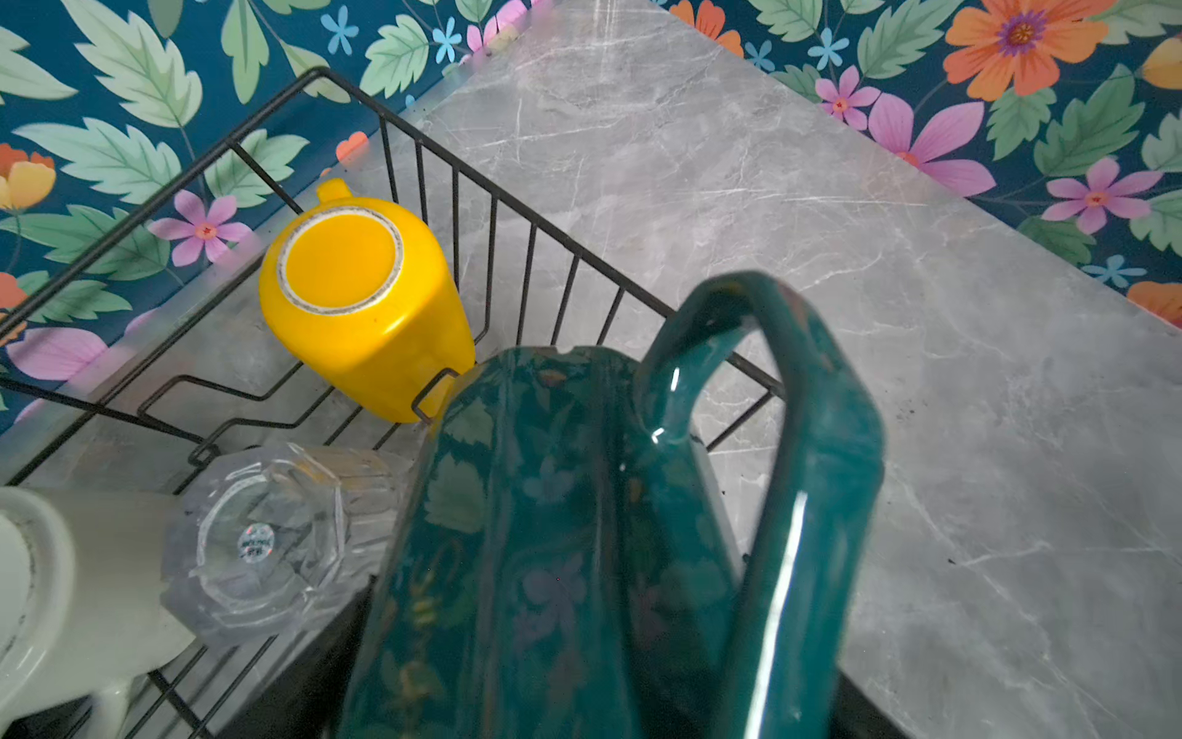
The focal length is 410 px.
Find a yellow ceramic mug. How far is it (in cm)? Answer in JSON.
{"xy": [359, 298], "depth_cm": 17.0}
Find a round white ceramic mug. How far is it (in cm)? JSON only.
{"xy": [88, 629], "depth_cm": 16.2}
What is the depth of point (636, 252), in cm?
32.3
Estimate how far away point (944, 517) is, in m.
0.267
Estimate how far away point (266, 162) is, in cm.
32.6
